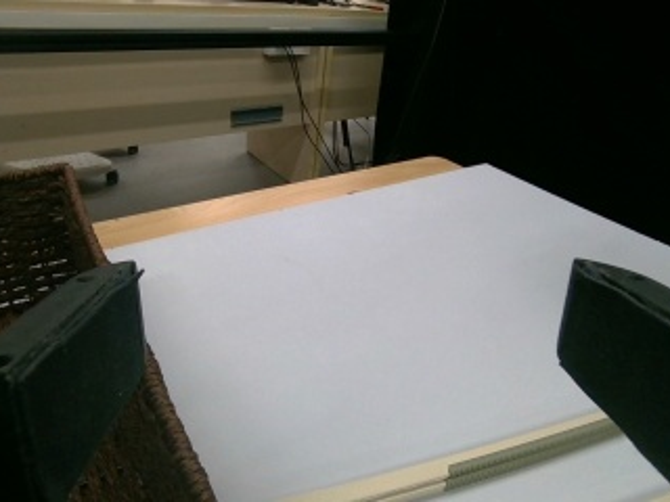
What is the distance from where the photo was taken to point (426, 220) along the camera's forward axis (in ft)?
1.888

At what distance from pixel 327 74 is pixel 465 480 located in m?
1.659

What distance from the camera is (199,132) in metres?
1.569

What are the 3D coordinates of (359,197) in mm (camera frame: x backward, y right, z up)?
(-609, 31, 71)

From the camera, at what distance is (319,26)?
140.8 cm

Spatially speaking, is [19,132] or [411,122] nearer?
[19,132]

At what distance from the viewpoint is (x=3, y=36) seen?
89.5 cm

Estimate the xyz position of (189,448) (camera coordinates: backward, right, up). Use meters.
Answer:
(-0.148, -0.049, -0.066)

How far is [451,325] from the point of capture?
0.411m

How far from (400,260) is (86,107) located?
1242mm

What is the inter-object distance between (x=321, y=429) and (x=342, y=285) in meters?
0.164

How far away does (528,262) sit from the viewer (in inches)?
20.28

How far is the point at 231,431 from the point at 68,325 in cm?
24.9

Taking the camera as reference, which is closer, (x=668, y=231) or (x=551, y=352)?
(x=551, y=352)

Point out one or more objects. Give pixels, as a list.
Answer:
- hanger (511,463)

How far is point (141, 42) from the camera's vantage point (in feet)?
3.332

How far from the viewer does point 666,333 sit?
0.073 metres
